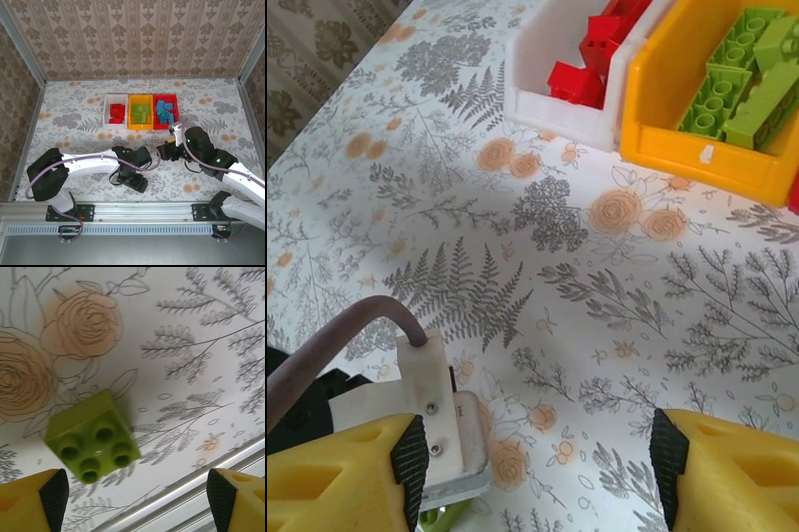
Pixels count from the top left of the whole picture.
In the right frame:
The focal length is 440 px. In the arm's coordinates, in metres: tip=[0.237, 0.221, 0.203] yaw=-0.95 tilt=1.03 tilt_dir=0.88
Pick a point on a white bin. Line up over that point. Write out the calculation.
White bin: pixel (564, 111)
Spot straight below the gripper: (670, 486)
Gap right in the image ≈ -0.030 m
Gap up in the image ≈ 0.271 m
Image right, in the arm's axes = (cos(yaw), sin(yaw)) = (cos(-0.95), sin(-0.95)) = (0.582, -0.813)
Image up, in the arm's axes = (-sin(yaw), cos(yaw)) = (0.813, 0.582)
Move = gap right × image right + gap up × image up = -0.030 × (0.582, -0.813) + 0.271 × (0.813, 0.582) = (0.203, 0.182) m
Target = tip + move = (0.237, 0.221) + (0.203, 0.182) = (0.440, 0.403) m
Length of the move = √(0.203² + 0.182²) = 0.273 m
Lined up to begin with (within 0.02 m)? 0.273 ≥ 0.02, so no
